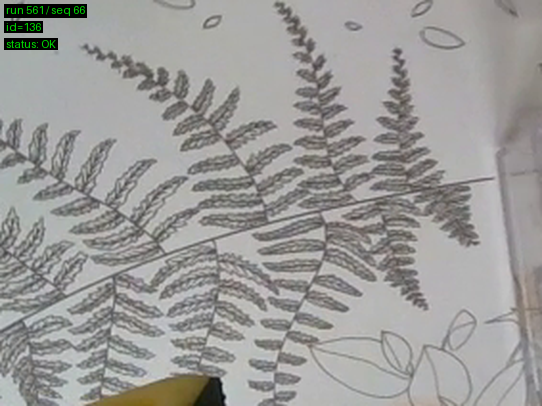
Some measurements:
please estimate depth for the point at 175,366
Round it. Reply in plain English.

About 19 centimetres from the camera.

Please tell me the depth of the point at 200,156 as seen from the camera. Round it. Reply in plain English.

Maybe 17 centimetres.

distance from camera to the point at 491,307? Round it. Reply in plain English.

About 18 centimetres from the camera.

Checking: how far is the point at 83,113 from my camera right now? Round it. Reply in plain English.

17 centimetres from the camera.

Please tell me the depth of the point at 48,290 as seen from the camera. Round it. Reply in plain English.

I'd estimate 18 centimetres.

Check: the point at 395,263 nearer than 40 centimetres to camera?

Yes

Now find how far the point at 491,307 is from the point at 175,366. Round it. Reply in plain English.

Approximately 8 centimetres.

